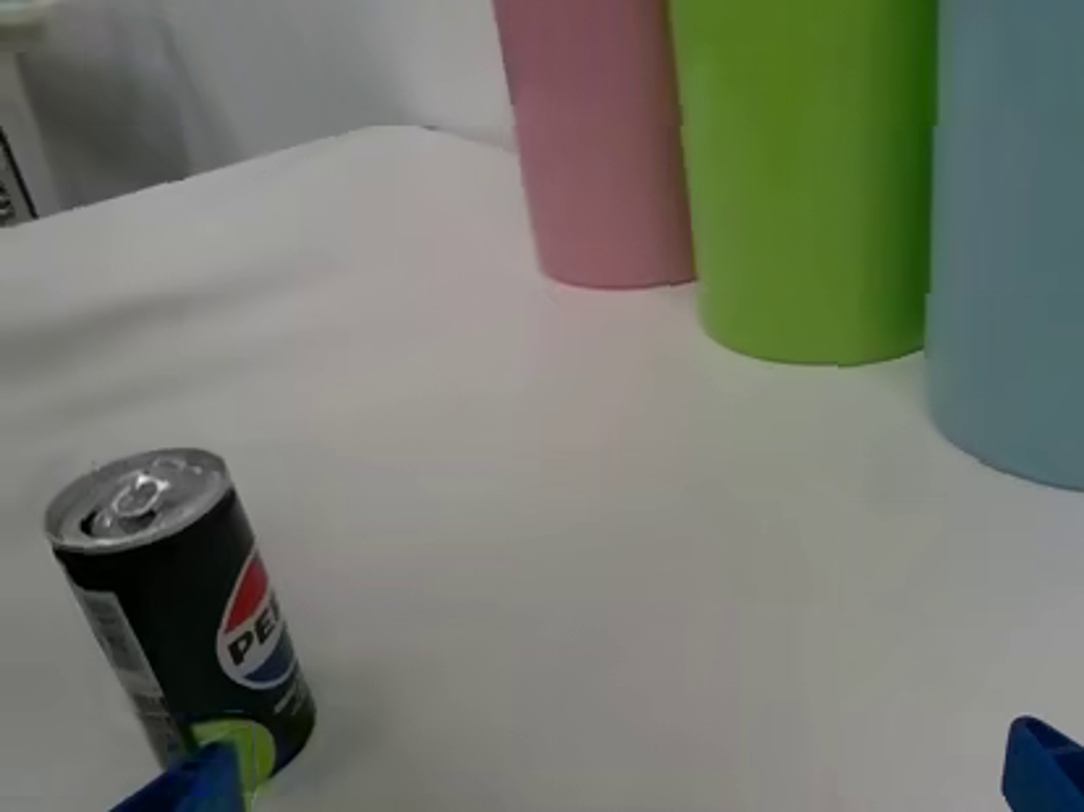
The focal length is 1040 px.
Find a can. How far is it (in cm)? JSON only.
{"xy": [171, 574], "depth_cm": 28.6}
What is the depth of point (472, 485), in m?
0.477
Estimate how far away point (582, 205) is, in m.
0.636
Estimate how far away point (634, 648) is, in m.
0.372
